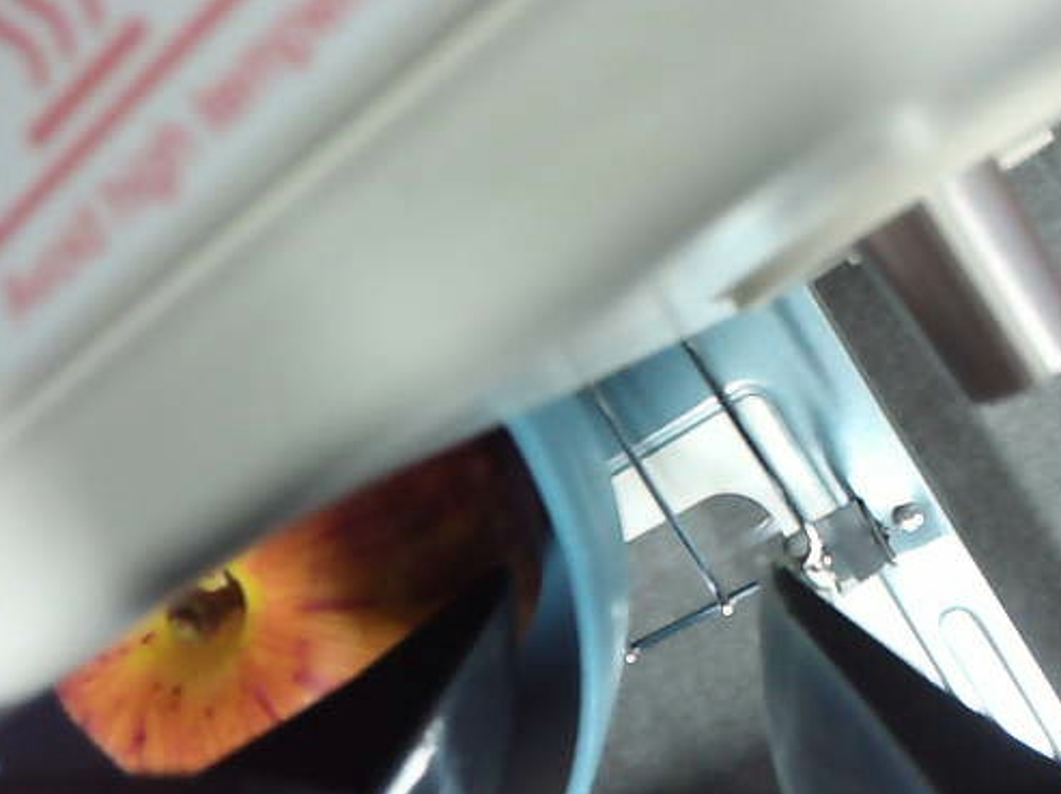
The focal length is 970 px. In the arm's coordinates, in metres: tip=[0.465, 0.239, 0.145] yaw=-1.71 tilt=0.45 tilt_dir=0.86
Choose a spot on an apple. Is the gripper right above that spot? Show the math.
Apple: pixel (263, 633)
Spot straight below the gripper: (644, 590)
Gap right in the picture: about -0.043 m
Gap up in the picture: about -0.003 m
Picture right, in the arm's axes = (cos(yaw), sin(yaw)) = (cos(-1.71), sin(-1.71)) = (-0.139, -0.990)
Picture up, in the arm's axes = (-sin(yaw), cos(yaw)) = (0.990, -0.139)
Move = gap right * picture right + gap up * picture up = -0.043 * (-0.139, -0.990) + (-0.003) * (0.990, -0.139) = (0.003, 0.043) m
Target = tip + move = (0.465, 0.239) + (0.003, 0.043) = (0.468, 0.282) m
Length of the move = sqrt(0.003^2 + 0.043^2) = 0.043 m
Lined up (within 0.02 m)? 0.043 >= 0.02, so no
